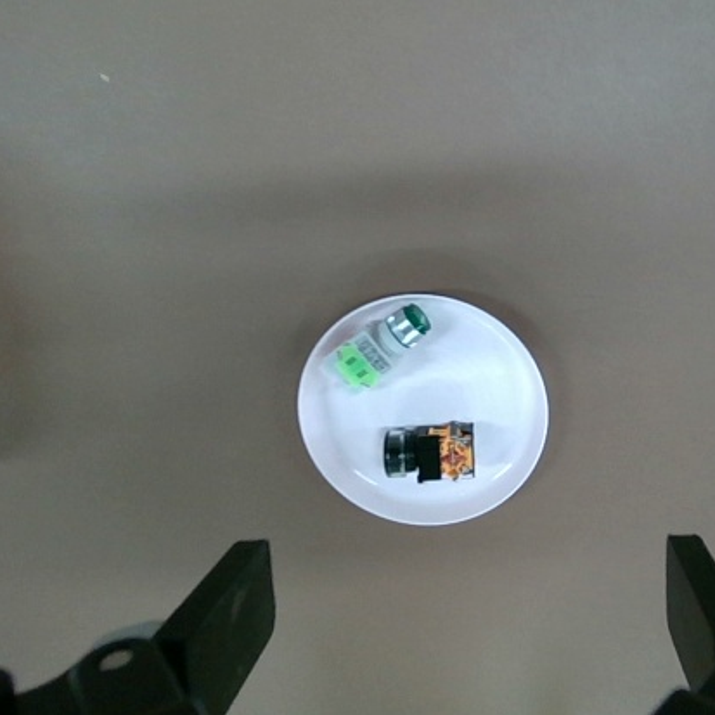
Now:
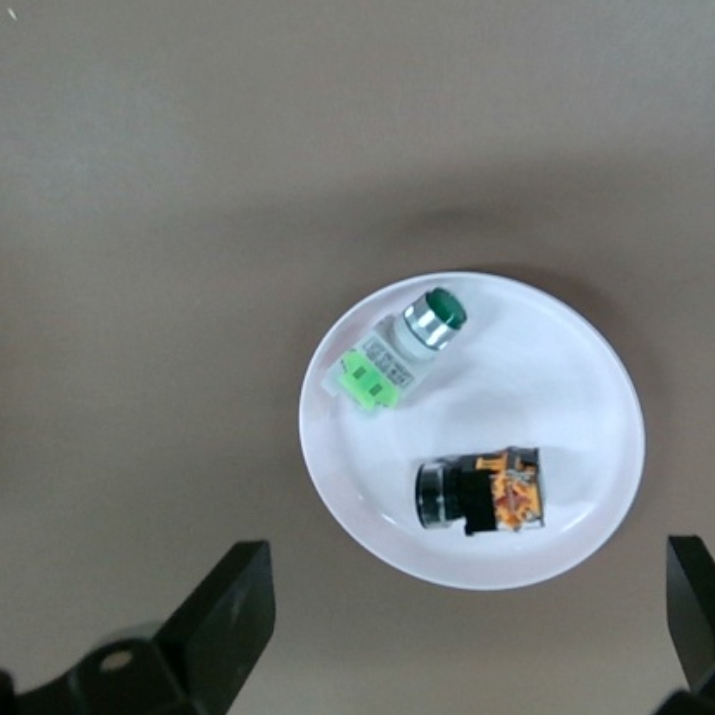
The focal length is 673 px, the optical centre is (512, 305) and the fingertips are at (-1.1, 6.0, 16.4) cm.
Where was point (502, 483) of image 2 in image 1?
[447, 445]
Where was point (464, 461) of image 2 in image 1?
[419, 429]
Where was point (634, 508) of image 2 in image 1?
[537, 468]
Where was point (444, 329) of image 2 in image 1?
[415, 333]
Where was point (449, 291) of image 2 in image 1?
[419, 307]
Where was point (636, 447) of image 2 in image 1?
[542, 426]
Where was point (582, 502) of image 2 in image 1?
[501, 463]
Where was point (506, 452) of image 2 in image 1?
[450, 424]
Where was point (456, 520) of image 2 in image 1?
[411, 471]
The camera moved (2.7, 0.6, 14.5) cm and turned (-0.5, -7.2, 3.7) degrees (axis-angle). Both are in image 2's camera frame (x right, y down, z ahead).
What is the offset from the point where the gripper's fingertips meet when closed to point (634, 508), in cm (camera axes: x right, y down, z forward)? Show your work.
Same point in image 1: (537, 468)
Lens distortion: small
Without the rotation = (537, 468) rotated by (0.5, 7.2, -3.7) degrees = (633, 459)
Shift in y = 459 - 508 = -49 px
Pixels from centre = 459 - 305 = 154 px
Depth = (focal length * move down - pixels from centre * move ahead) / shift = (673 * 0.6 - 154 * 14.5) / (-49) = (403.8 - 2233) / (-49) = -1829.2 / (-49) = 37.3 cm
Right of the camera = (x - centre x) * depth / focal length = (634 - 512) * 37.3 / 673 = 6.8 cm
Down from the camera = (y - centre y) * depth / focal length = (508 - 305) * 37.3 / 673 = 11.3 cm
Offset = (right, down, depth) - fingertips = (6.8, 11.3, 37.3) - (-1.1, 6.0, 16.4) = (7.9, 5.3, 20.9) cm
Between the fingers? no
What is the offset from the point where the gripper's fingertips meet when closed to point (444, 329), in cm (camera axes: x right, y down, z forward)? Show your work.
Same point in image 1: (415, 333)
Lens distortion: small
Without the rotation = (415, 333) rotated by (0.5, 7.2, -3.7) degrees = (502, 330)
Shift in x = 502 - 444 = 58 px
Pixels from centre = 502 - 512 = -10 px
Depth = (focal length * move right - pixels from centre * move ahead) / shift = (673 * 2.7 - (-10) * 14.5) / 58 = (1817.1 - (-145)) / 58 = 1962.1 / 58 = 33.8 cm
Right of the camera = (x - centre x) * depth / focal length = (444 - 512) * 33.8 / 673 = -3.4 cm
Down from the camera = (y - centre y) * depth / focal length = (329 - 305) * 33.8 / 673 = 1.2 cm
Offset = (right, down, depth) - fingertips = (-3.4, 1.2, 33.8) - (-1.1, 6.0, 16.4) = (-2.3, -4.8, 17.4) cm
Between the fingers? no
